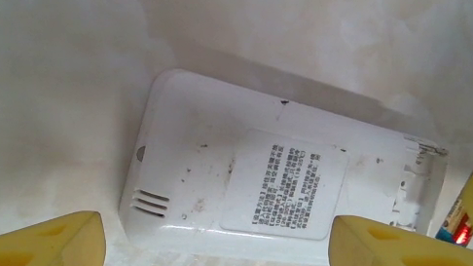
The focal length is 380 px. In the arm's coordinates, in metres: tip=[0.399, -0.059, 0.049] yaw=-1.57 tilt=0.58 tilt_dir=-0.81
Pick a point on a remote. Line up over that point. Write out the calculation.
Remote: at (192, 158)
Where the gripper would land: (192, 209)
Gap right in the picture ≈ 0.000 m
Gap up in the picture ≈ 0.014 m
Picture right, in the arm's axes = (cos(yaw), sin(yaw)) = (cos(-1.57), sin(-1.57)) = (0.001, -1.000)
Picture up, in the arm's axes = (-sin(yaw), cos(yaw)) = (1.000, 0.001)
Move = gap right · picture right + gap up · picture up = 0.000 · (0.001, -1.000) + 0.014 · (1.000, 0.001) = (0.014, 0.000) m
Target = tip + move = (0.399, -0.059) + (0.014, 0.000) = (0.413, -0.059) m
Length of the move = √(0.014² + 0.000²) = 0.014 m
Lined up already (within 0.02 m)? 0.014 < 0.02, so yes
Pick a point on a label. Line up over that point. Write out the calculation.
Label: at (286, 190)
Where the gripper would land: (192, 209)
Gap right in the picture ≈ 0.031 m
Gap up in the picture ≈ 0.002 m
Picture right, in the arm's axes = (cos(yaw), sin(yaw)) = (cos(-1.57), sin(-1.57)) = (0.001, -1.000)
Picture up, in the arm's axes = (-sin(yaw), cos(yaw)) = (1.000, 0.001)
Move = gap right · picture right + gap up · picture up = 0.031 · (0.001, -1.000) + 0.002 · (1.000, 0.001) = (0.002, -0.031) m
Target = tip + move = (0.399, -0.059) + (0.002, -0.031) = (0.401, -0.090) m
Length of the move = √(0.002² + (-0.031)²) = 0.031 m
Lined up already (within 0.02 m)? 0.031 ≥ 0.02, so no
